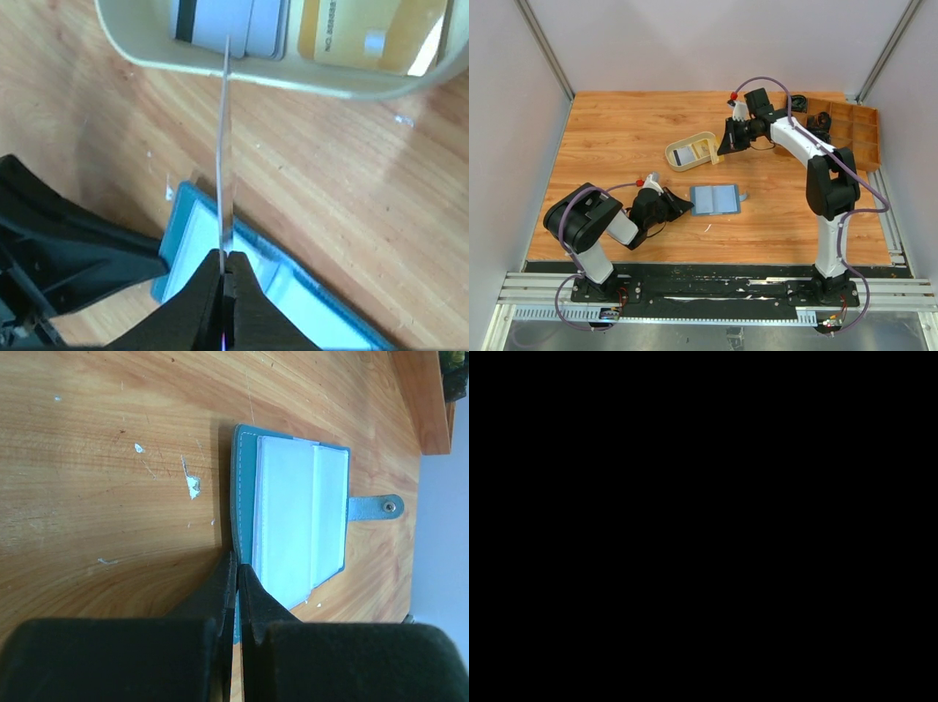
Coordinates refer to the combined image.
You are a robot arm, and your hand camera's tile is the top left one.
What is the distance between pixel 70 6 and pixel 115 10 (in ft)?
0.338

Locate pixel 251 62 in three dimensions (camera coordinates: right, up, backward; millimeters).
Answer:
(8, 53, -236)

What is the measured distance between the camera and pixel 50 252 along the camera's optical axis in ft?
1.036

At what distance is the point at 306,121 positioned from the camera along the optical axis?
24.3 centimetres

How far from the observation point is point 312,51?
0.724ft

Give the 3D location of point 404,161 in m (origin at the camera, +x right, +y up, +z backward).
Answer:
(0.074, 0.006, -0.215)

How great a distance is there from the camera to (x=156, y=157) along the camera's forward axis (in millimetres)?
321

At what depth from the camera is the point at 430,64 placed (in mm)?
192

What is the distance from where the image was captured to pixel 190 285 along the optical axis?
0.360 feet

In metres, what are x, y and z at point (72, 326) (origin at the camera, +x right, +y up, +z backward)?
(-0.146, -0.137, -0.447)

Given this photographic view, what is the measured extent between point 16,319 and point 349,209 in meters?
0.220

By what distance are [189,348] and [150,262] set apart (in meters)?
0.250

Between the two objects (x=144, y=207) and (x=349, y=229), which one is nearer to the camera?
(x=349, y=229)

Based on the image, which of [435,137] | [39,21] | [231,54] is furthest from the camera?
[39,21]

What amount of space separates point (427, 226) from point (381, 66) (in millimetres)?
72

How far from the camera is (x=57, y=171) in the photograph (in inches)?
15.92

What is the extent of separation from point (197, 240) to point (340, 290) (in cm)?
9.4

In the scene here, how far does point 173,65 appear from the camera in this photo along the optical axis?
22.9cm

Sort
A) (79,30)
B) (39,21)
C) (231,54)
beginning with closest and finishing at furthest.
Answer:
(231,54) < (79,30) < (39,21)

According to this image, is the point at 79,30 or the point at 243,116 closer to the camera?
the point at 243,116

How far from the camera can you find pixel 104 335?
1.353 ft

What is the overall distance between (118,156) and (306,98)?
157 mm

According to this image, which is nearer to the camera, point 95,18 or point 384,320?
point 384,320
